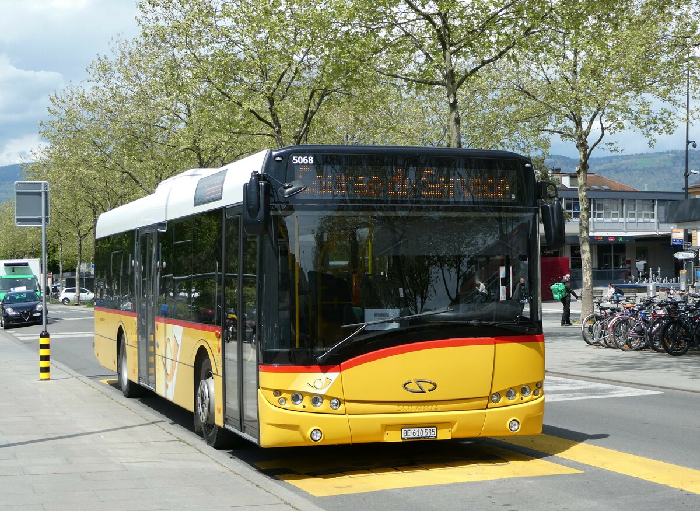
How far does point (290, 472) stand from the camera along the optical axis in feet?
26.6

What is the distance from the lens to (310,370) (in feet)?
24.7

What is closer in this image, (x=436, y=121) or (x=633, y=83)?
(x=633, y=83)

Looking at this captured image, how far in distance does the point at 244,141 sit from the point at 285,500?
97.7 ft

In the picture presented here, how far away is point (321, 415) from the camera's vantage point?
7.52 m

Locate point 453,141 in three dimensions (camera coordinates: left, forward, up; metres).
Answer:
(-2.50, 22.05, 2.75)

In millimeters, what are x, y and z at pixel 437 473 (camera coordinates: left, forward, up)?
(-755, 7859, -1874)

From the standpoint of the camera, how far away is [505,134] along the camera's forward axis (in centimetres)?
3228

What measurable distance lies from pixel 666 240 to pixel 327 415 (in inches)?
2994

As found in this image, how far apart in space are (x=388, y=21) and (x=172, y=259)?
13.5 metres

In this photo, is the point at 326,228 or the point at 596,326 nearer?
the point at 326,228

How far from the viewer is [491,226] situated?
8.16 meters

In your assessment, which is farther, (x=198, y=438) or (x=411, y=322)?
(x=198, y=438)

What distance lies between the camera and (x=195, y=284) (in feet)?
32.3

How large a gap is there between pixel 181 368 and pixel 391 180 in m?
3.83

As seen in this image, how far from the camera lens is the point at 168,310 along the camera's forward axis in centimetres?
1102

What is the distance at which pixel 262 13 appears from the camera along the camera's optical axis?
2772 cm

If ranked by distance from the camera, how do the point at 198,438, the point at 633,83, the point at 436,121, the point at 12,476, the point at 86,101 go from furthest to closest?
the point at 86,101
the point at 436,121
the point at 633,83
the point at 198,438
the point at 12,476

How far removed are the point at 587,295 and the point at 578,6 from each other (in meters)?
11.3

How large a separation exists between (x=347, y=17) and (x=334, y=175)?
15.8 m

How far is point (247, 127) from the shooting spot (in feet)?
98.4

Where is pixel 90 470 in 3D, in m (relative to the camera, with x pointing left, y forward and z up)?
(2.20, 7.75, -1.82)

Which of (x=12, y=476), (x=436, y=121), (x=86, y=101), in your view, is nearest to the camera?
(x=12, y=476)
